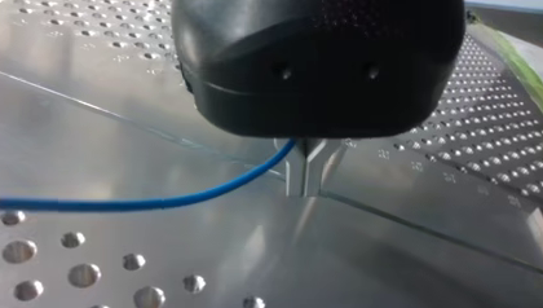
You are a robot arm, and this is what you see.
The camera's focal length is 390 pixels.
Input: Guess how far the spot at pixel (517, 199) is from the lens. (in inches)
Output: 9.0
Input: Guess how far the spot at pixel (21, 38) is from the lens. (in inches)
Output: 8.4
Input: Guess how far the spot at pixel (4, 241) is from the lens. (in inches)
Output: 4.6
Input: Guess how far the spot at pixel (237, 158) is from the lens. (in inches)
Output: 7.2
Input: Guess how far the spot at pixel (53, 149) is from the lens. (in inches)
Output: 6.0
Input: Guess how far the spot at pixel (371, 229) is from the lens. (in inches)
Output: 6.6
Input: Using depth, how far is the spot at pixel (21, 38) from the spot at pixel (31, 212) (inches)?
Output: 5.2
